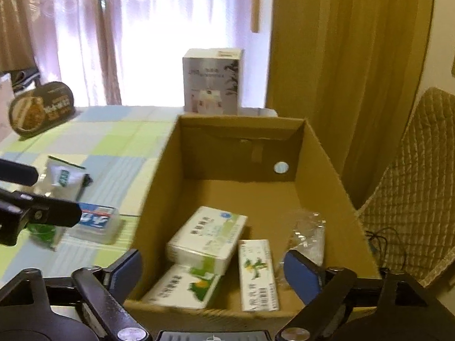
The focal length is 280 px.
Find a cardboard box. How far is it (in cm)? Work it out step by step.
Position in the image: (204, 244)
Edge pixels: (178, 230), (235, 246)
Apparent size = √((235 − 178)² + (246 − 230)²) = 59 px
True size ≈ 7.3 cm
Distance = focal length × true size / apparent size = 280 × 7.3 / 59 = 34.6 cm
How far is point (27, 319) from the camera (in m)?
0.05
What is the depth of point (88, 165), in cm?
56.0
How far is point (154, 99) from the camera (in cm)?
162.2
